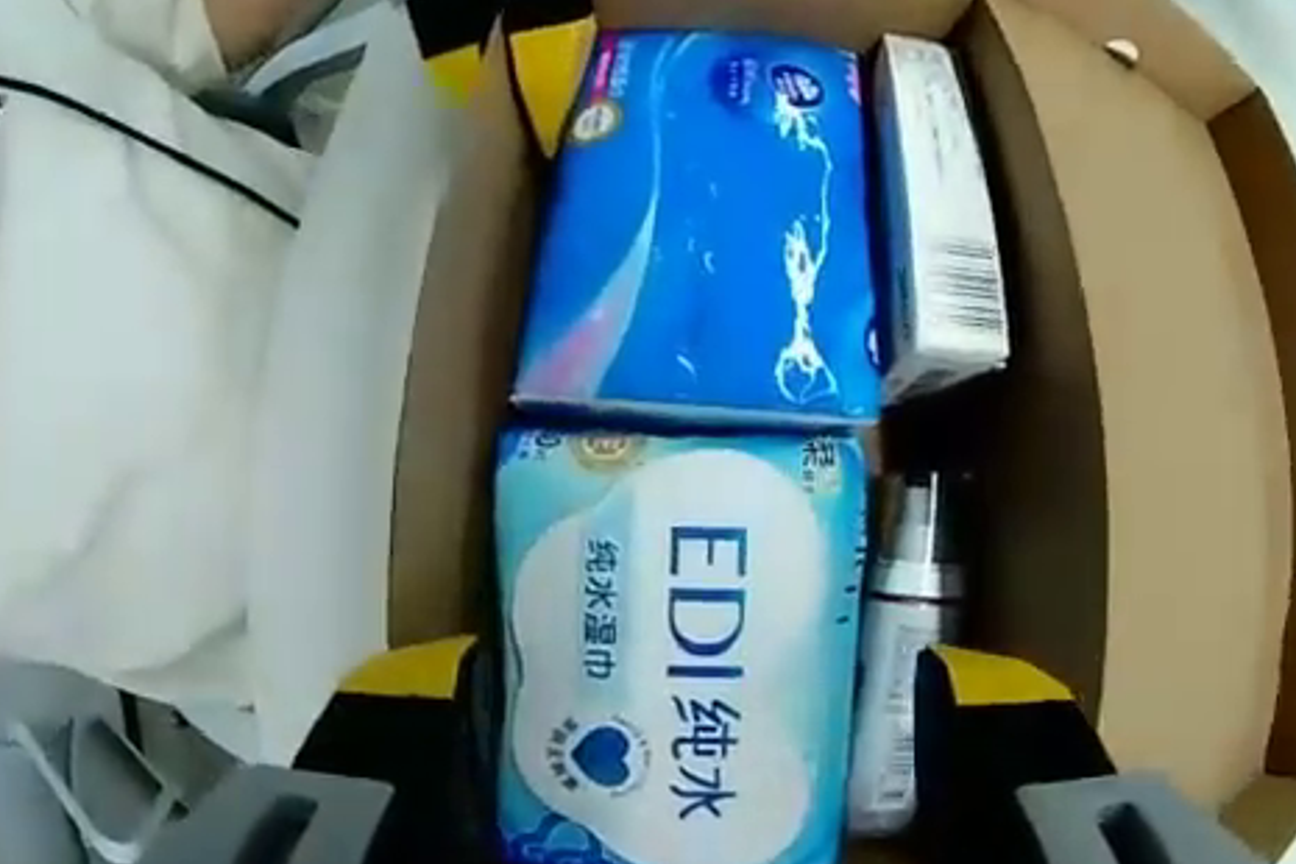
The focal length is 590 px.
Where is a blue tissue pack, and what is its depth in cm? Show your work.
Position in the image: (706, 221)
Edges: (542, 223), (874, 236)
Size in the image = √((874 − 542)² + (236 − 223)²) = 332 px
True size ≈ 9.7 cm
Distance from the camera = focal length × true size ÷ size in the image = 590 × 9.7 ÷ 332 = 17.2 cm
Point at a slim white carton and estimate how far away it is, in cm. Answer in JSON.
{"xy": [937, 210], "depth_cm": 15.2}
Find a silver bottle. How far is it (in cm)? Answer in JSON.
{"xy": [901, 628], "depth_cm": 15.7}
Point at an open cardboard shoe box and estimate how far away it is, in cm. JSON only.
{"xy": [1138, 266], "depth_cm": 12.7}
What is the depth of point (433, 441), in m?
0.128
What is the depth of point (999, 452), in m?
0.153
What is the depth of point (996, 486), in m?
0.153
